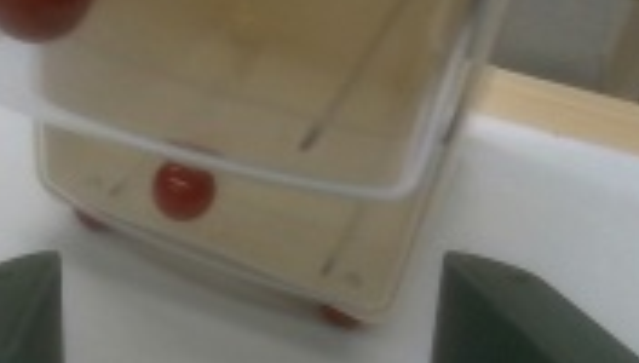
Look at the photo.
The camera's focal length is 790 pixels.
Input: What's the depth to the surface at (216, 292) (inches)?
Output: Approximately 10.5in.
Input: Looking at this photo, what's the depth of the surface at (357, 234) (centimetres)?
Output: Close to 25.4cm.
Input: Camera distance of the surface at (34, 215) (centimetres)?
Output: About 27.9cm from the camera.
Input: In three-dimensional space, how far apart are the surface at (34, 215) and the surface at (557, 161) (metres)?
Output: I'd say 0.222m.
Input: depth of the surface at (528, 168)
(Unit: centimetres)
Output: 35.6cm from the camera.
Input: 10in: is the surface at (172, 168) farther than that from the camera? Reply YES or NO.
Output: NO
